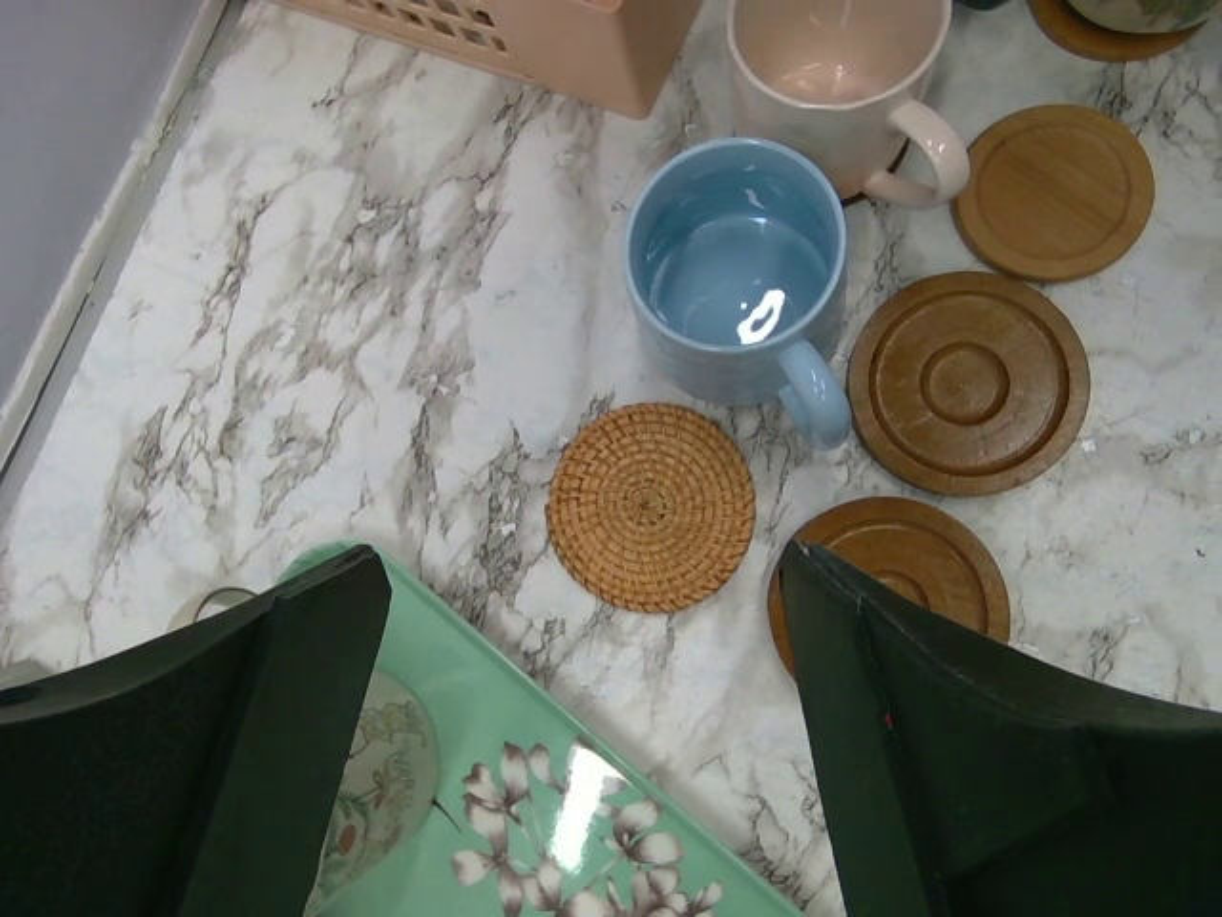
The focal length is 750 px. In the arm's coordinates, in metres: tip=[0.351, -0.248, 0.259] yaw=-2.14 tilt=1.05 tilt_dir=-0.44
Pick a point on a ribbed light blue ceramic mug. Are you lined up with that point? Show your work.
Ribbed light blue ceramic mug: pixel (736, 247)
Going straight down, the gripper lands at: (698, 578)
Error right in the picture ~ 0.025 m
Error up in the picture ~ 0.163 m
Picture right, in the arm's axes = (cos(yaw), sin(yaw)) = (cos(-2.14), sin(-2.14)) = (-0.539, -0.842)
Picture up, in the arm's axes = (-sin(yaw), cos(yaw)) = (0.842, -0.539)
Move = error right * picture right + error up * picture up = 0.025 * (-0.539, -0.842) + 0.163 * (0.842, -0.539) = (0.124, -0.109) m
Goal = tip + move = (0.351, -0.248) + (0.124, -0.109) = (0.475, -0.357) m
Distance to move = sqrt(0.124**2 + (-0.109)**2) = 0.165 m
Lined up (within 0.02 m)? 0.165 >= 0.02, so no
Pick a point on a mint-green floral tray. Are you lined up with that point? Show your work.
Mint-green floral tray: pixel (562, 831)
Going straight down, the gripper lands at: (698, 578)
Error right in the picture ~ -0.071 m
Error up in the picture ~ -0.126 m
Picture right, in the arm's axes = (cos(yaw), sin(yaw)) = (cos(-2.14), sin(-2.14)) = (-0.539, -0.842)
Picture up, in the arm's axes = (-sin(yaw), cos(yaw)) = (0.842, -0.539)
Move = error right * picture right + error up * picture up = -0.071 * (-0.539, -0.842) + (-0.126) * (0.842, -0.539) = (-0.068, 0.128) m
Goal = tip + move = (0.351, -0.248) + (-0.068, 0.128) = (0.283, -0.120) m
Distance to move = sqrt((-0.068)**2 + 0.128**2) = 0.145 m
Lined up (within 0.02 m)? 0.145 >= 0.02, so no
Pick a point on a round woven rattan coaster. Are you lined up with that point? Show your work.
Round woven rattan coaster: pixel (652, 505)
Going straight down, the gripper lands at: (698, 578)
Error right in the picture ~ -0.022 m
Error up in the picture ~ 0.037 m
Picture right, in the arm's axes = (cos(yaw), sin(yaw)) = (cos(-2.14), sin(-2.14)) = (-0.539, -0.842)
Picture up, in the arm's axes = (-sin(yaw), cos(yaw)) = (0.842, -0.539)
Move = error right * picture right + error up * picture up = -0.022 * (-0.539, -0.842) + 0.037 * (0.842, -0.539) = (0.043, -0.001) m
Goal = tip + move = (0.351, -0.248) + (0.043, -0.001) = (0.394, -0.249) m
Distance to move = sqrt(0.043**2 + (-0.001)**2) = 0.043 m
Lined up (within 0.02 m)? 0.043 >= 0.02, so no
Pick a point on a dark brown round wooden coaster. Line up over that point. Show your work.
Dark brown round wooden coaster: pixel (969, 373)
Going straight down, the gripper lands at: (698, 578)
Error right in the picture ~ 0.134 m
Error up in the picture ~ 0.097 m
Picture right, in the arm's axes = (cos(yaw), sin(yaw)) = (cos(-2.14), sin(-2.14)) = (-0.539, -0.842)
Picture up, in the arm's axes = (-sin(yaw), cos(yaw)) = (0.842, -0.539)
Move = error right * picture right + error up * picture up = 0.134 * (-0.539, -0.842) + 0.097 * (0.842, -0.539) = (0.009, -0.165) m
Goal = tip + move = (0.351, -0.248) + (0.009, -0.165) = (0.360, -0.413) m
Distance to move = sqrt(0.009**2 + (-0.165)**2) = 0.165 m
Lined up before moving (within 0.02 m)? 0.165 >= 0.02, so no
